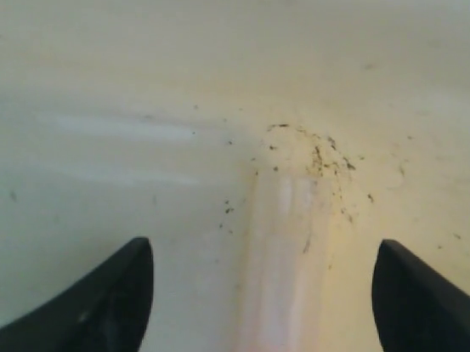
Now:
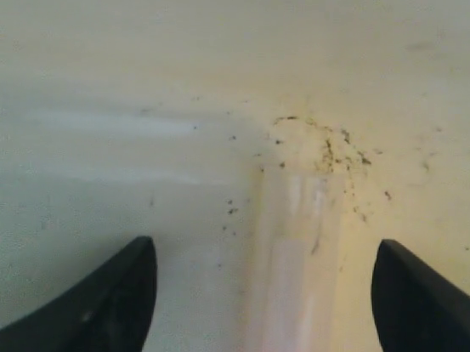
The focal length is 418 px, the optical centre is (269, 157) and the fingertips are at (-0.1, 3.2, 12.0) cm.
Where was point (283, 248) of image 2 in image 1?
[277, 246]
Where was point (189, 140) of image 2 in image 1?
[188, 145]
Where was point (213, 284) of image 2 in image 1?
[210, 279]
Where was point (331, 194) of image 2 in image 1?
[320, 196]
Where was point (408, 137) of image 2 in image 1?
[386, 145]
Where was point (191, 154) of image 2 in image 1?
[190, 157]
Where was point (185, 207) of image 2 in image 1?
[184, 206]
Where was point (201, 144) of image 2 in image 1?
[200, 148]
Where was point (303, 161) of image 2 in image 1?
[295, 165]
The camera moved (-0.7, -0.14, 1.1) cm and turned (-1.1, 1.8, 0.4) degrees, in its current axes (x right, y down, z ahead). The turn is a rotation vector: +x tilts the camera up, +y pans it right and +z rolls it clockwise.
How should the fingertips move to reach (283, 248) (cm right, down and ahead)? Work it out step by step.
Match in image 1: (277, 246)
Lens distortion: small
With the camera's turn undone = (277, 246) rotated by (1.1, -1.8, -0.4) degrees = (264, 238)
Disparity in x = 264 − 283 = -19 px
Pixels from centre = 264 − 269 = -5 px
Depth = (focal length × move right − pixels from centre × move ahead) ÷ disparity = (418 × (-0.7) − (-5) × 1.1) ÷ (-19) = (-292.6 − (-5.5)) ÷ (-19) = -287.1 ÷ (-19) = 15.1 cm
Right of the camera = (x − centre x) × depth ÷ focal length = (283 − 269) × 15.1 ÷ 418 = 0.5 cm
Down from the camera = (y − centre y) × depth ÷ focal length = (248 − 157) × 15.1 ÷ 418 = 3.3 cm
Offset = (right, down, depth) − fingertips = (0.5, 3.3, 15.1) − (-0.1, 3.2, 12.0) = (0.6, 0.1, 3.1) cm
Between the fingers? no
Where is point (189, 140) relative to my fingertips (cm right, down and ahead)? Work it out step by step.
Match in image 1: (188, 145)
Lens distortion: small
With the camera's turn undone = (188, 145) rotated by (1.1, -1.8, -0.4) degrees = (174, 137)
Disparity in x = 174 − 189 = -15 px
Pixels from centre = 174 − 269 = -95 px
Depth = (focal length × move right − pixels from centre × move ahead) ÷ disparity = (418 × (-0.7) − (-95) × 1.1) ÷ (-15) = (-292.6 − (-104.5)) ÷ (-15) = -188.1 ÷ (-15) = 12.5 cm
Right of the camera = (x − centre x) × depth ÷ focal length = (189 − 269) × 12.5 ÷ 418 = -2.4 cm
Down from the camera = (y − centre y) × depth ÷ focal length = (140 − 157) × 12.5 ÷ 418 = -0.5 cm
Offset = (right, down, depth) − fingertips = (-2.4, -0.5, 12.5) − (-0.1, 3.2, 12.0) = (-2.3, -3.7, 0.5) cm
Between the fingers? no
